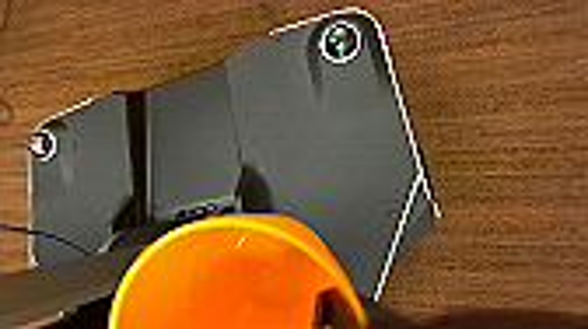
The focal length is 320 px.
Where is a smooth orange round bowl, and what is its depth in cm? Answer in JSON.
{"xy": [236, 271], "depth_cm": 15.6}
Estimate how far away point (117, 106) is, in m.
0.54
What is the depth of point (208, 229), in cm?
11.6
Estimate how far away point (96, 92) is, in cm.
76.8
